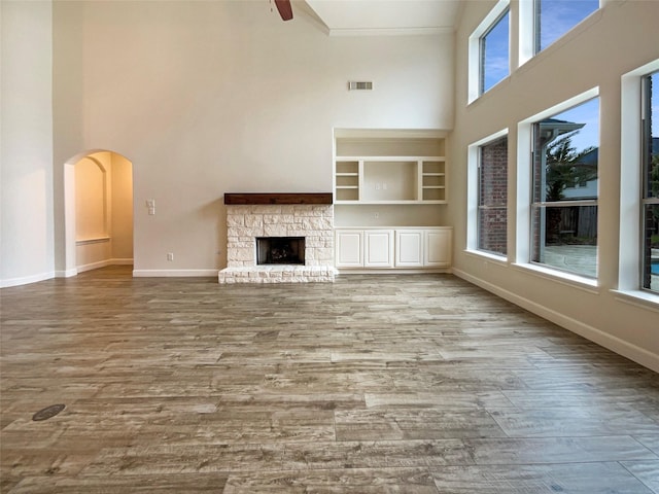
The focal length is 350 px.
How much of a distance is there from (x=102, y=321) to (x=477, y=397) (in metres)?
3.64

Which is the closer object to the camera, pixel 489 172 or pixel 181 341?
pixel 181 341

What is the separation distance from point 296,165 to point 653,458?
19.2 feet

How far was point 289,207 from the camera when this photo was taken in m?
6.34

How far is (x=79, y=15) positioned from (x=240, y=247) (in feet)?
16.4

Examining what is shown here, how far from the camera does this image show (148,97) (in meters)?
6.36

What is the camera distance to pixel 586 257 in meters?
3.49

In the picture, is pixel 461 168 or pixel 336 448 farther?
pixel 461 168

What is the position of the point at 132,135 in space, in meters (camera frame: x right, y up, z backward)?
(-3.58, 2.03, -6.39)

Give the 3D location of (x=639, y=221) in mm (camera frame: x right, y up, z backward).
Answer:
(2492, 203, -2824)

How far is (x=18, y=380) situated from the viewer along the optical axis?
2.35m

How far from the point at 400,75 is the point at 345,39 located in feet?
3.91

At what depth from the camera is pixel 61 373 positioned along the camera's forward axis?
8.09 ft

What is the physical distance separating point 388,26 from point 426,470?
22.7 ft

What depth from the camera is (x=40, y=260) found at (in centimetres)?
618

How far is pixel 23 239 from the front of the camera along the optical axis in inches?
231

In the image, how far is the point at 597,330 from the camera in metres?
3.04

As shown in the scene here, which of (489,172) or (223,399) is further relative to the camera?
(489,172)

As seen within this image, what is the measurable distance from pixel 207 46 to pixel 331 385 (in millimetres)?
6474

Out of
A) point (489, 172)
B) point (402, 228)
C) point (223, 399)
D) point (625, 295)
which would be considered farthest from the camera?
point (402, 228)

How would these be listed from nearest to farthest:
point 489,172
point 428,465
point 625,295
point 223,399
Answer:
point 428,465, point 223,399, point 625,295, point 489,172

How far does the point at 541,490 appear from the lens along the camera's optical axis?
54.8 inches

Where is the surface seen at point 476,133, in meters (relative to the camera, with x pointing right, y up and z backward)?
(2.33, 1.80, -5.58)
